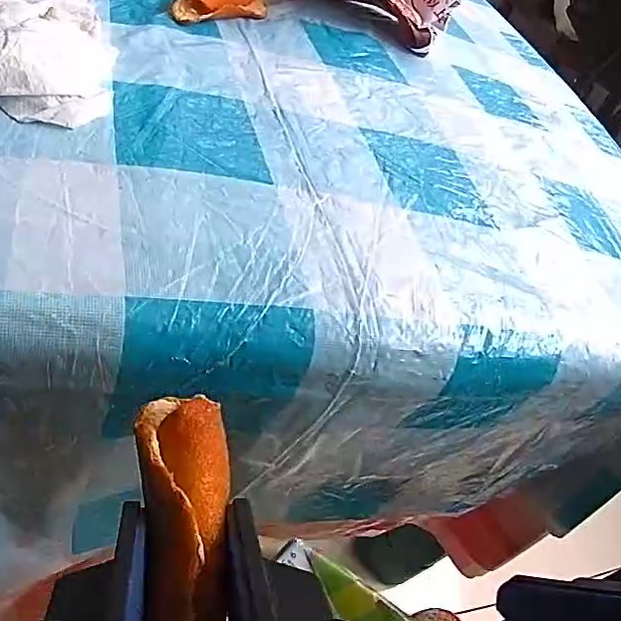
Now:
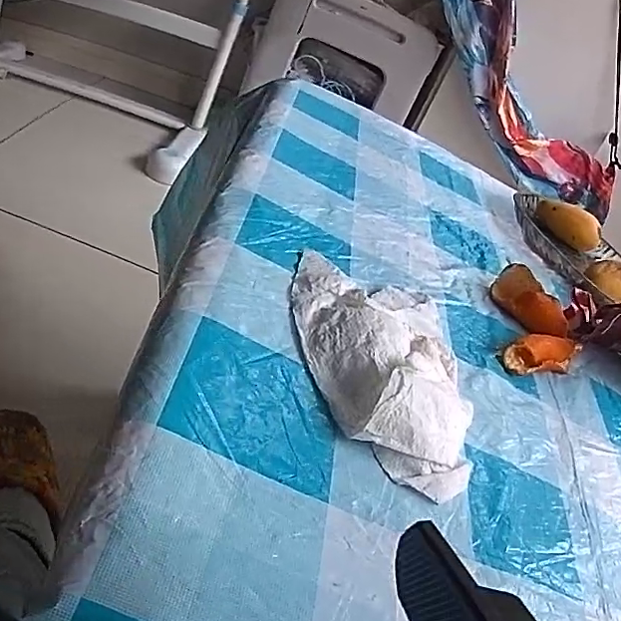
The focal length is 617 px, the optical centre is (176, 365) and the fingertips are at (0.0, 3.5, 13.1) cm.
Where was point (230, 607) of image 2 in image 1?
out of view
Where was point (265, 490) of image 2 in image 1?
out of view
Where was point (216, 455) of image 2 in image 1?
out of view
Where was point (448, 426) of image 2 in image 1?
[75, 65]
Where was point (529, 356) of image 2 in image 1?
[201, 5]
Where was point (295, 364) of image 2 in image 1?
out of view
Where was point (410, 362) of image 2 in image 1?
[24, 26]
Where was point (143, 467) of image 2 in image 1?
out of view
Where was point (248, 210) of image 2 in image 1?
out of view
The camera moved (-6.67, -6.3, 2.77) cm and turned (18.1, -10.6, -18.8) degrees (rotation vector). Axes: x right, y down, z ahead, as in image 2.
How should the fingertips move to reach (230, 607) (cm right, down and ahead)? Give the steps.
Same point in image 1: out of view, so can't triangulate
Depth by eye ≈ 13.9 cm
Right of the camera ≈ 1.3 cm
Down from the camera ≈ 5.8 cm
From the fingertips = (right, down, depth) − fingertips = (1.3, 5.8, 13.9) − (0.0, 3.5, 13.1) = (1.3, 2.3, 0.8) cm
Between the fingers? no
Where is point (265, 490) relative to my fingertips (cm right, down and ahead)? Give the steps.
Same point in image 1: out of view, so can't triangulate
Depth by eye ≈ 16.9 cm
Right of the camera = (x − centre x) × depth ÷ focal length = (265 − 176) × 16.9 ÷ 617 = 2.4 cm
Down from the camera = (y − centre y) × depth ÷ focal length = (490 − 365) × 16.9 ÷ 617 = 3.4 cm
From the fingertips = (right, down, depth) − fingertips = (2.4, 3.4, 16.9) − (0.0, 3.5, 13.1) = (2.4, -0.1, 3.8) cm
Between the fingers? no
